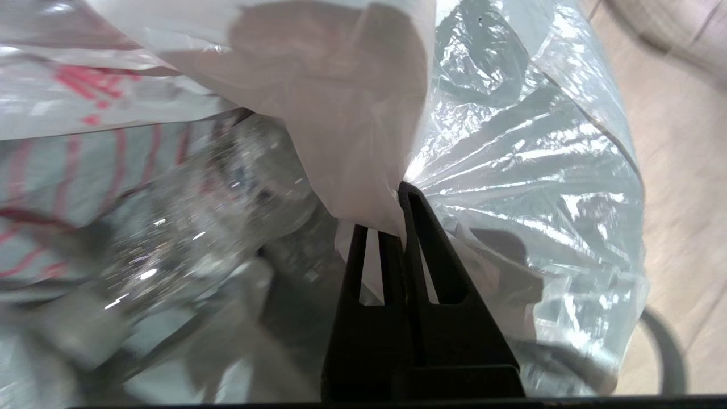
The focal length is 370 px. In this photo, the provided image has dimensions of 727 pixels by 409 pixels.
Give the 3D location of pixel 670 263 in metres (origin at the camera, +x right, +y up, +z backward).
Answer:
(0.357, -0.068, -0.419)

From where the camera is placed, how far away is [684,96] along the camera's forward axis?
1.272 feet

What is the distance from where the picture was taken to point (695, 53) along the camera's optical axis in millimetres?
375

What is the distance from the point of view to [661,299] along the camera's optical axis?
42.5 cm

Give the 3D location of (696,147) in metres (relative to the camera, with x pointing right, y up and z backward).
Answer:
(0.367, 0.063, -0.398)

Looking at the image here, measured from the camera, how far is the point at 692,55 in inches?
14.82

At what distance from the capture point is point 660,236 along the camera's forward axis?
1.354 feet

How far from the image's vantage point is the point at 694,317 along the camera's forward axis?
43.0 centimetres

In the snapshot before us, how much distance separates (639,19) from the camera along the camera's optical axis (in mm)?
369

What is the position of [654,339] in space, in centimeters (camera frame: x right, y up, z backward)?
(34.8, -16.1, -43.1)

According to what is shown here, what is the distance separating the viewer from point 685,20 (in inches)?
13.81

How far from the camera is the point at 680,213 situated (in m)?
0.410
